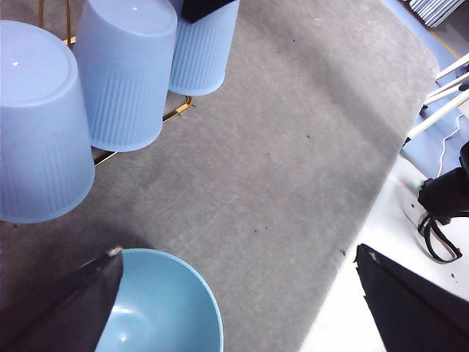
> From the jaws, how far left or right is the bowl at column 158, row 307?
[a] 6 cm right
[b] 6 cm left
b
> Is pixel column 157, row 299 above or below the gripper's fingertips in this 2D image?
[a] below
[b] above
a
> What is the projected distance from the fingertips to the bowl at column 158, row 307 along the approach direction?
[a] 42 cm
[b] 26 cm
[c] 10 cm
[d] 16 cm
c
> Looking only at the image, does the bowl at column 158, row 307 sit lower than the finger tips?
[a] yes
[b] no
a
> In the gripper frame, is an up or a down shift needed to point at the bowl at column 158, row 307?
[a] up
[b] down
b
